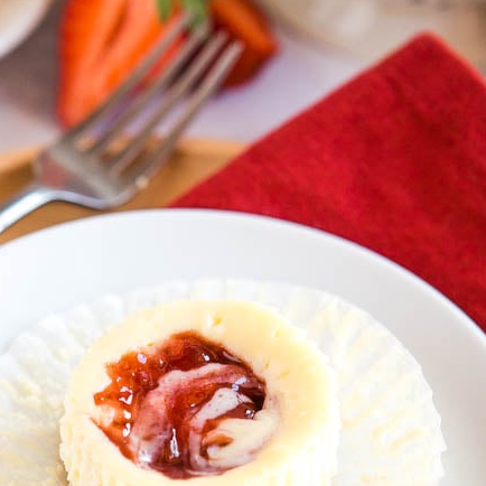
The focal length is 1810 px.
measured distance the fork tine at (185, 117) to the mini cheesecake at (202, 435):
0.176 m
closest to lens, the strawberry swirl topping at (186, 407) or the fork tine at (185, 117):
the strawberry swirl topping
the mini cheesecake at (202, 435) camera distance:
0.404 m
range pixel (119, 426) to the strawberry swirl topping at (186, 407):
0.016 m
